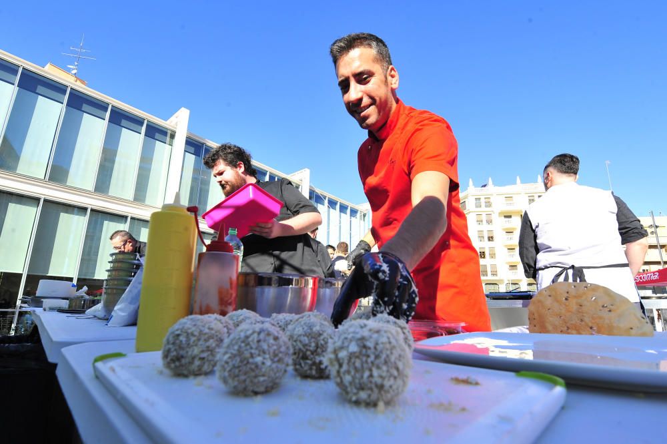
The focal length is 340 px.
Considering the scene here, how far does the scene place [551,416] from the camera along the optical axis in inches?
12.8

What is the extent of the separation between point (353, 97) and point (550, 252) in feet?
5.57

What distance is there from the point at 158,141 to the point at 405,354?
1025cm

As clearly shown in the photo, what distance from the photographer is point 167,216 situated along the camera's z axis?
0.72 meters

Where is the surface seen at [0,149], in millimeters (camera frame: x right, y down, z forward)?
(-6691, -1447, 6754)

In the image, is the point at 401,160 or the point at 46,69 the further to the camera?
the point at 46,69

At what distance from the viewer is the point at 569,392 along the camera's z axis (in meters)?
0.42

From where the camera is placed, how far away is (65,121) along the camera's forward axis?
24.8 feet

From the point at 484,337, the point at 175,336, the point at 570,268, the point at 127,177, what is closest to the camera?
the point at 175,336

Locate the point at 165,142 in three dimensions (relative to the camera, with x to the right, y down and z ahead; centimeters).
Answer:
(-462, -219, 927)

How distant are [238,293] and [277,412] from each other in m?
0.77

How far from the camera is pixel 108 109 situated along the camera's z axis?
824cm

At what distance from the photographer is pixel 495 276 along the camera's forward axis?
35.9 m

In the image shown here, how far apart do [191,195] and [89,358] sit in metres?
9.58

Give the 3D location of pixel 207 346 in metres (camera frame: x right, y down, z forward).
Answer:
(-0.17, 0.17, 0.46)

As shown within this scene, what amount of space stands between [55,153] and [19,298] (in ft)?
10.1

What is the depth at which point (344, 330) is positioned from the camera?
39cm

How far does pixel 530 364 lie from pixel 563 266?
1.99m

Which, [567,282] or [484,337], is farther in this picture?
[567,282]

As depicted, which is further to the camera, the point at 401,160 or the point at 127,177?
the point at 127,177

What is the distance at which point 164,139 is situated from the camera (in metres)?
9.25

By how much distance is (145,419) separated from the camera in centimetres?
28

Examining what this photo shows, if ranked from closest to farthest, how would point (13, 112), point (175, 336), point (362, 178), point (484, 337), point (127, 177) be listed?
point (175, 336) → point (484, 337) → point (362, 178) → point (13, 112) → point (127, 177)
